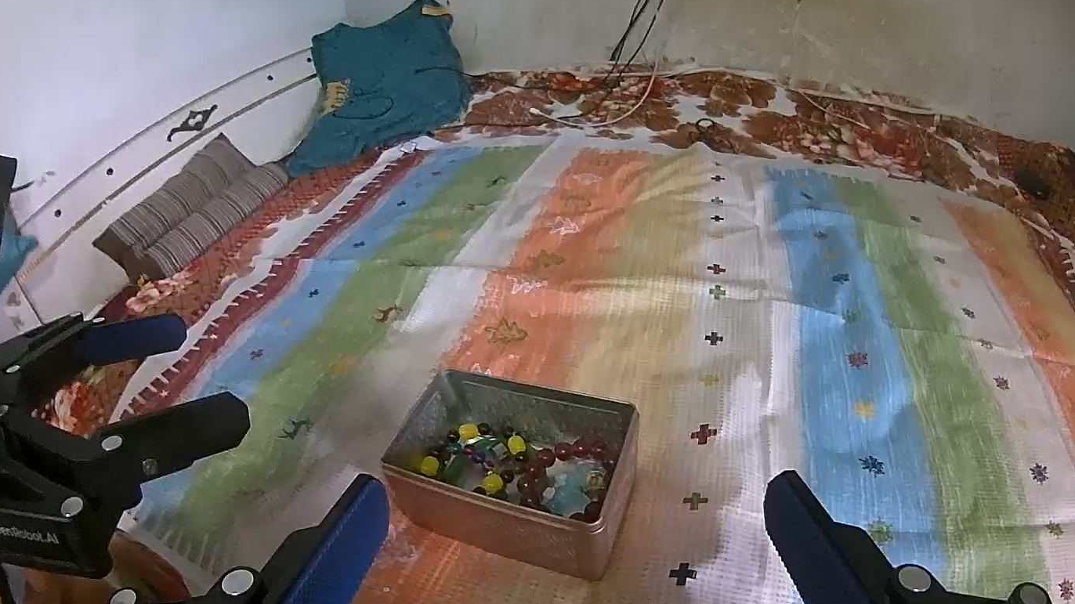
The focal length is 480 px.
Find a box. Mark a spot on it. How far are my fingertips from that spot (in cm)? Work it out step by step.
Where the fingertips would meet: pixel (588, 483), depth ≈ 12.9 cm
Box: pixel (544, 417), depth ≈ 33.0 cm
Ahead = object depth - fingertip depth = 33.0 - 12.9 = 20.1 cm
Right of the fingertips ≈ -2.9 cm
Down from the fingertips ≈ 0.9 cm
Distance = √(ahead² + right² + down²) = √(20.1² + (-2.9)² + 0.9²) = 20.3 cm
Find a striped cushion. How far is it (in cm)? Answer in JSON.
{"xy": [213, 169], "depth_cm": 71.8}
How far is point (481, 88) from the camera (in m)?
1.031
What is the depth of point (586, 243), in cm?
55.8
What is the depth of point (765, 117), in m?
0.843
